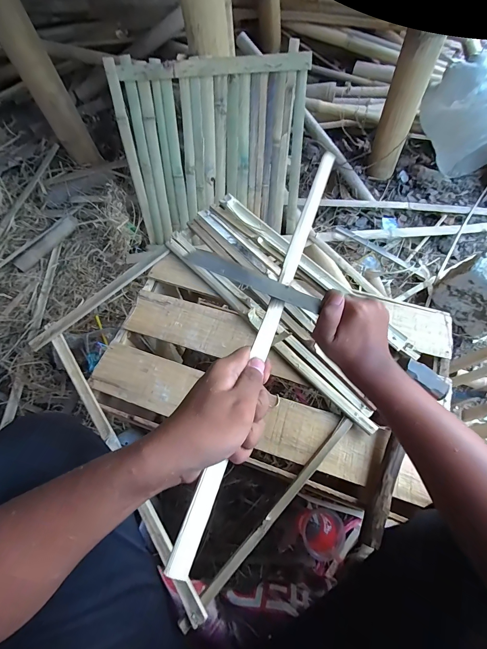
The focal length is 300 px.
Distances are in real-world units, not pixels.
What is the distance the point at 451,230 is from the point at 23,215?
1.431 meters

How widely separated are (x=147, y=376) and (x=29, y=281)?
0.704 m

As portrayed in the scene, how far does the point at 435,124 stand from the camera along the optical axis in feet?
3.471

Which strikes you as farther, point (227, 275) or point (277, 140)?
point (277, 140)

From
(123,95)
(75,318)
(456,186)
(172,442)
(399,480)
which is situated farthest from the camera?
(456,186)

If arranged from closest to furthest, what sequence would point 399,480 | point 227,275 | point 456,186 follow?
point 227,275 → point 399,480 → point 456,186

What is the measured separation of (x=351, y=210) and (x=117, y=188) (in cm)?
77.9

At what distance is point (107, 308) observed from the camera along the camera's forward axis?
3.108ft

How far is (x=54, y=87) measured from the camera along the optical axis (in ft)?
2.960

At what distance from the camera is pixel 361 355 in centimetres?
36.1

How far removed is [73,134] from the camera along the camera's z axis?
102.4 cm

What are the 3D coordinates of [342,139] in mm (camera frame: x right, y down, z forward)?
(367, -689, 1132)

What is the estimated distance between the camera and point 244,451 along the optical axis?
0.265 m

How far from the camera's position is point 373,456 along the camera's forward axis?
46.6cm

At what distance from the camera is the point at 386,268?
98.2 cm

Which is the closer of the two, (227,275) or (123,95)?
(227,275)

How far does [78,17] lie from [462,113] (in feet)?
4.765

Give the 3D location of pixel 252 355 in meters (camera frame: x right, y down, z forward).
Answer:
(0.009, 0.031, 0.301)

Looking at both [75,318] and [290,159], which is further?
[290,159]

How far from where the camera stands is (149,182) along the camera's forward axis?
893 mm

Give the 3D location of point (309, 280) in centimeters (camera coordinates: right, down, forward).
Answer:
(13.0, -8.7, 59.7)

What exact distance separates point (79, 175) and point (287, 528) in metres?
1.258
